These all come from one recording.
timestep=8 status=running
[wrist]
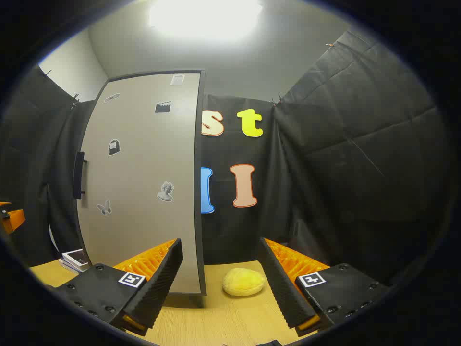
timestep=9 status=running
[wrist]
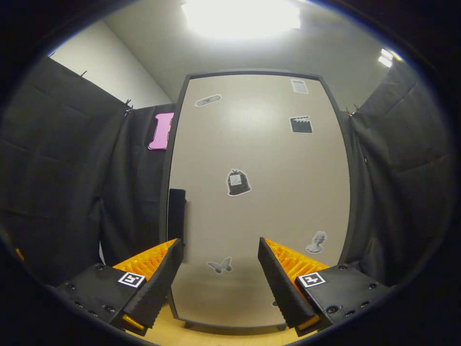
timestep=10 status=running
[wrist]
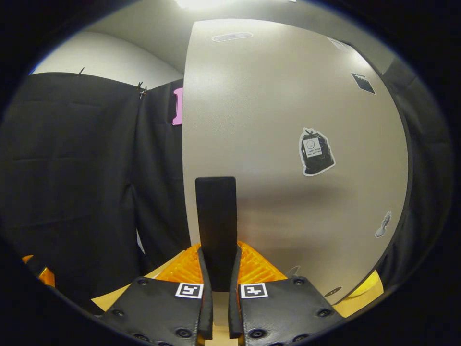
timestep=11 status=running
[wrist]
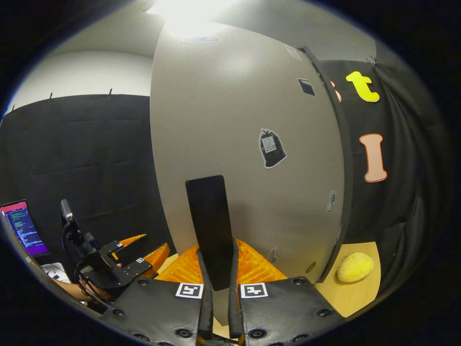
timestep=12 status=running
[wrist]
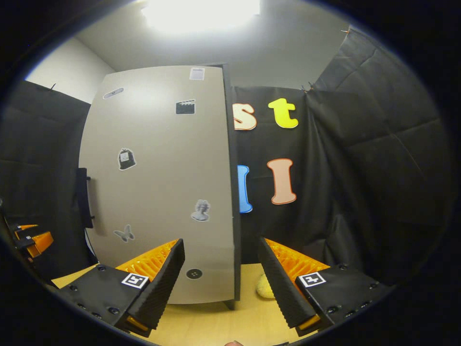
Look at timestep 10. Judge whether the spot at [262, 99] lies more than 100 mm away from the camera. Yes.
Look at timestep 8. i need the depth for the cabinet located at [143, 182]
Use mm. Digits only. 330
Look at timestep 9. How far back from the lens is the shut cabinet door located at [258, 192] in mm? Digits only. 263
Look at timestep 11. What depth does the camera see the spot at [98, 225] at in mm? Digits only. 680
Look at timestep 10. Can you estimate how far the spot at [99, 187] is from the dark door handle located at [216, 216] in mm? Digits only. 1072
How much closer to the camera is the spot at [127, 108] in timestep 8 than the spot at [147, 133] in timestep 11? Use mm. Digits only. 703
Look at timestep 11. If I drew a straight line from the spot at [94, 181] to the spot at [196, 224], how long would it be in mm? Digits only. 1061
